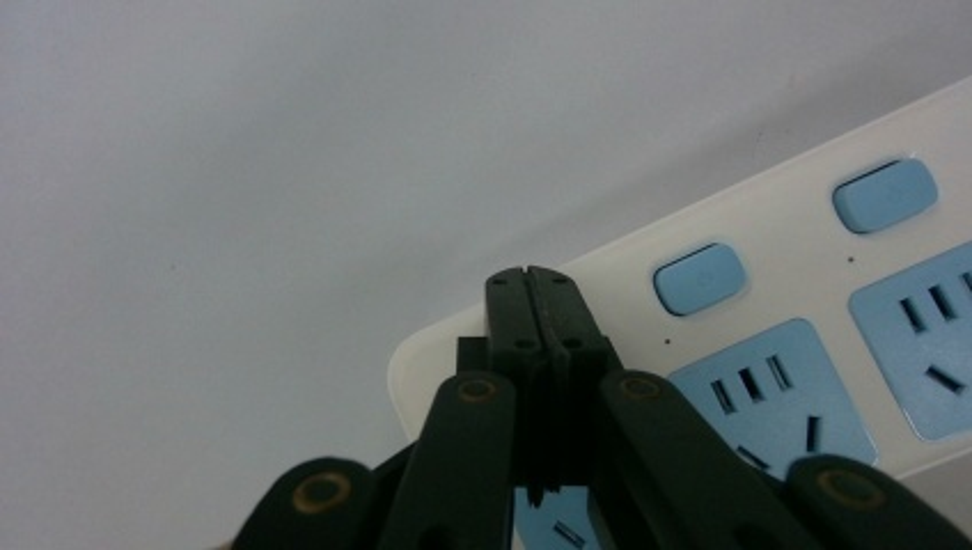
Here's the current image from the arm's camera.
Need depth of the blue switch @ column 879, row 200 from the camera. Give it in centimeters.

10.4 cm.

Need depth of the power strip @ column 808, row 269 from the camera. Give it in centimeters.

10.6 cm.

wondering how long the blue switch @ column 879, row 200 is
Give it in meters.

0.020 m.

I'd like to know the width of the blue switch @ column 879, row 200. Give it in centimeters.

1.1 cm.

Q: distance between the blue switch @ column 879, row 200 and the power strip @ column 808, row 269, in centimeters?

2.0 cm.

